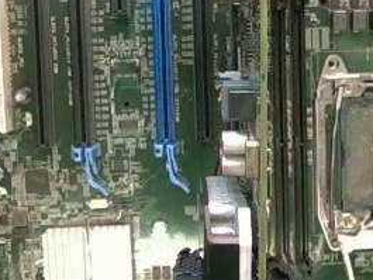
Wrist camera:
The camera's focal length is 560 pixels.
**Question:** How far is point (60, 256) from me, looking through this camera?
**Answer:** 11.4 in

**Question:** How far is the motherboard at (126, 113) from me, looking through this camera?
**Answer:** 11.2 in

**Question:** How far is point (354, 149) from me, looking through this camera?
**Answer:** 11.3 in

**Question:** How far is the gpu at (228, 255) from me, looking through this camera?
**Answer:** 5.3 in

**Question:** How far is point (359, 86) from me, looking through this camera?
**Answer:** 11.2 in

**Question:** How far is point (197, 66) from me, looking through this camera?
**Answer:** 11.0 in

